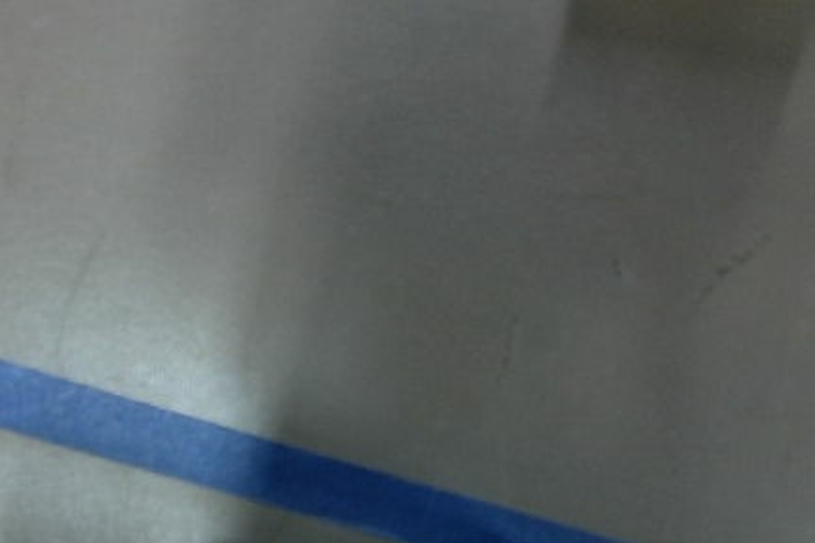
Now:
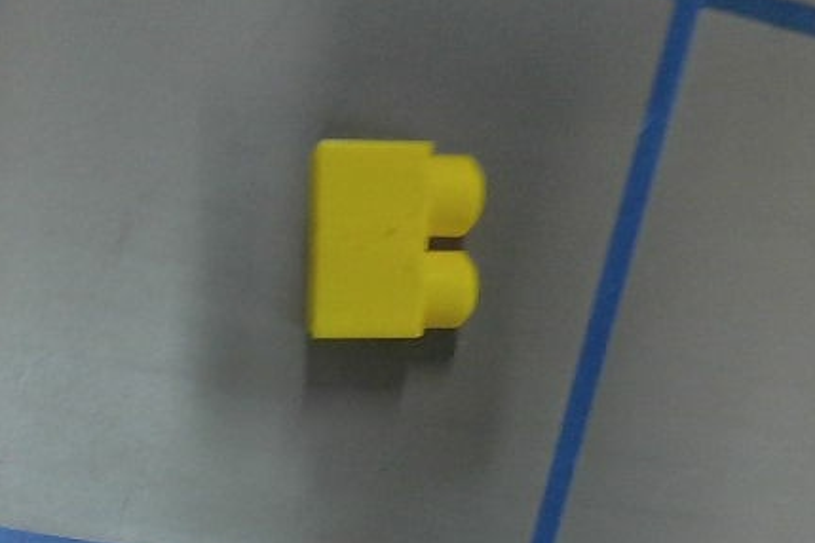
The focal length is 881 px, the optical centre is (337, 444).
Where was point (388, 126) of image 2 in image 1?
out of view
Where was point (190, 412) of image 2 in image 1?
[278, 56]
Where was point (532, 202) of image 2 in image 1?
out of view
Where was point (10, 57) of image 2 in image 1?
out of view
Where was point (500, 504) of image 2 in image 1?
out of view
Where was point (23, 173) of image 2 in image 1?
out of view
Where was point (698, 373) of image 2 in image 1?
out of view
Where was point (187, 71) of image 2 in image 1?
out of view
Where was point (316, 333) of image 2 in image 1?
out of view
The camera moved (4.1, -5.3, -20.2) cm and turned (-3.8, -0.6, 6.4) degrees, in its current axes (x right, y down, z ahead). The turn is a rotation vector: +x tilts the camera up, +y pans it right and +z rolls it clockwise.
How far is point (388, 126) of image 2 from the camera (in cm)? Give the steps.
Match in image 1: out of view, so can't triangulate
Estimated depth ~ 31.3 cm
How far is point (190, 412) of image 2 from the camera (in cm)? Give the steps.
Match in image 1: (278, 56)
Lens distortion: small
Corrected for the turn = (278, 56) rotated by (3.8, 0.6, -6.4) degrees = (238, -7)
Parallax in y = -7 - 412 = -419 px
Pixels from centre = -7 - 444 = -451 px
Depth = (focal length * move down - pixels from centre * move ahead) / parallax = (881 * (-5.3) - (-451) * (-20.2)) / (-419) = (-4669.3 - 9110.2) / (-419) = -13779.5 / (-419) = 32.9 cm
